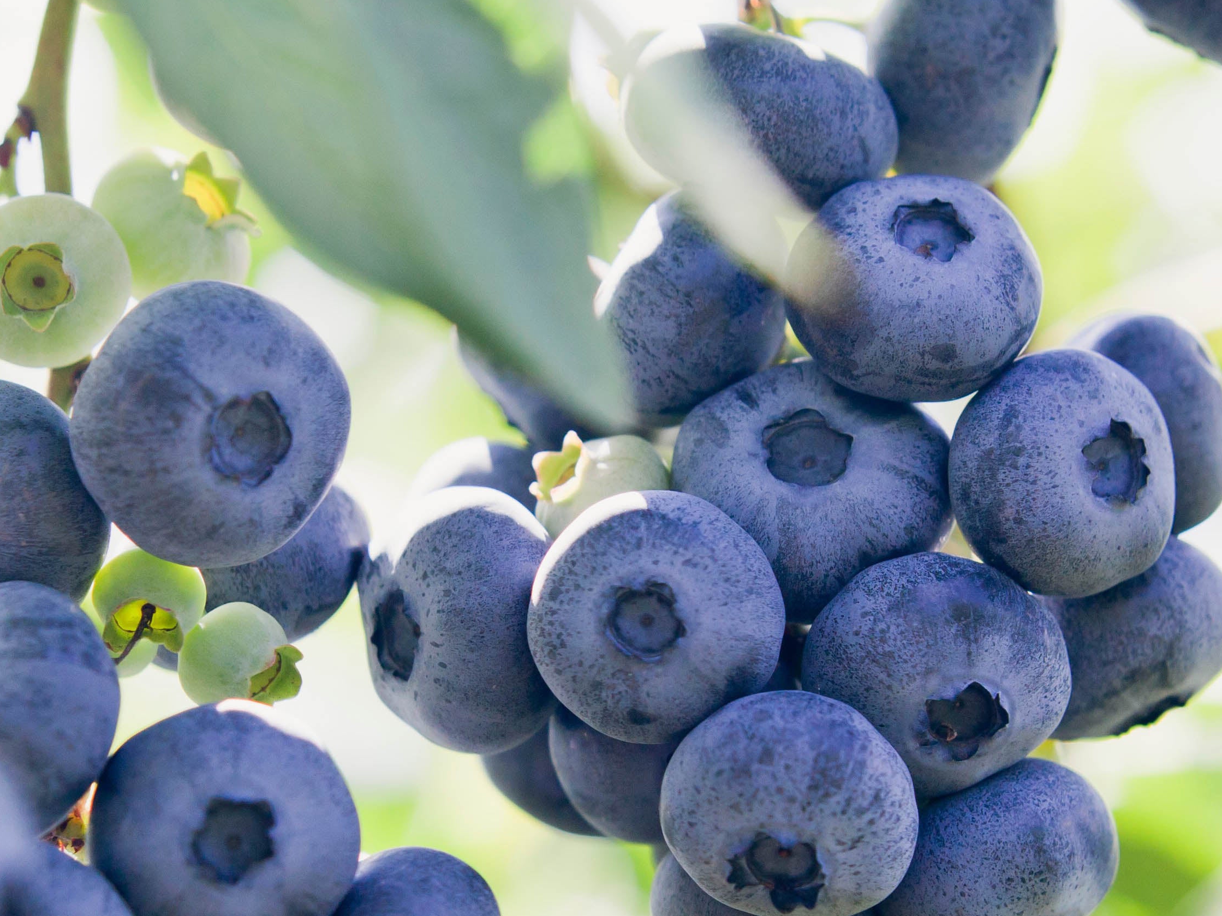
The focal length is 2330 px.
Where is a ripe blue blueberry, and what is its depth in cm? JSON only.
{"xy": [211, 423], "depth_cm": 13.2}
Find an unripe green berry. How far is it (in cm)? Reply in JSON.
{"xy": [40, 281], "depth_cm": 14.1}
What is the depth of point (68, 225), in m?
0.141
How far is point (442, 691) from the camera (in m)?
0.143
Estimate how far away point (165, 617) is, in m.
0.145
